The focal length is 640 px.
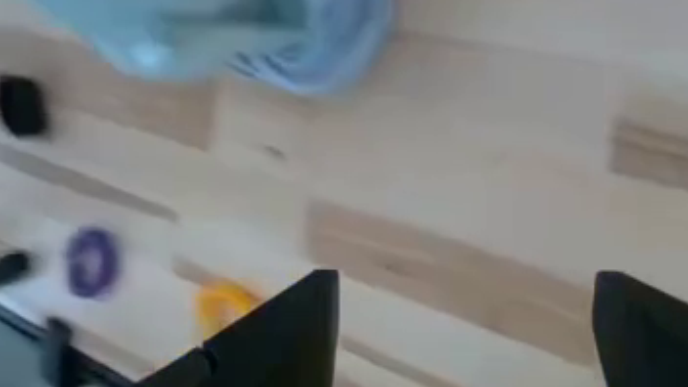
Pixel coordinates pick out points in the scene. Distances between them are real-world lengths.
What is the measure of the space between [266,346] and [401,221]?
250mm

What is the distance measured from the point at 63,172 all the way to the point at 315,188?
226 mm

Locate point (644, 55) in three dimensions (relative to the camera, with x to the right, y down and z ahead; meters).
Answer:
(0.121, -0.056, 0.244)

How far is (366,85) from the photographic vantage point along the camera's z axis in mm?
321

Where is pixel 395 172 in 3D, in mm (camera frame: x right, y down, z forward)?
(27, -10, 320)

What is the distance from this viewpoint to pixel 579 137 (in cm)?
26.5

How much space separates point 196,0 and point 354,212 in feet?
0.467

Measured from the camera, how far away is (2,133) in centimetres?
51.6

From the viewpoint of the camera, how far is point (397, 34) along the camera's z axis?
306 millimetres

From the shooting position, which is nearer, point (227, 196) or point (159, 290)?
point (227, 196)

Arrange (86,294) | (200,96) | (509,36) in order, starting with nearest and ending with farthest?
1. (509,36)
2. (200,96)
3. (86,294)

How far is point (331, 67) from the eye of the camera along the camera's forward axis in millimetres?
307

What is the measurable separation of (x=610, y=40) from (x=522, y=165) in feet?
0.215

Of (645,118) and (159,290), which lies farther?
(159,290)

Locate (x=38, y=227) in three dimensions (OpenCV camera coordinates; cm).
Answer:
(-23.3, 2.6, 51.0)

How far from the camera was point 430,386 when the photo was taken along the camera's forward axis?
33.0 centimetres

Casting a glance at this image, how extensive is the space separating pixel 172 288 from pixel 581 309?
268 millimetres

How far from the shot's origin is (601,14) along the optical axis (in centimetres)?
25.1

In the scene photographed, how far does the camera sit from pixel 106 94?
0.437 m

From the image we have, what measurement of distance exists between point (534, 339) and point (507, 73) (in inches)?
4.90

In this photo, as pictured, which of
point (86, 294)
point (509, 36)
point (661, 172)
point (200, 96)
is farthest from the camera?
point (86, 294)

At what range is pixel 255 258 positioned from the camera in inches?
15.18

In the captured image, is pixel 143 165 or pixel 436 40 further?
pixel 143 165
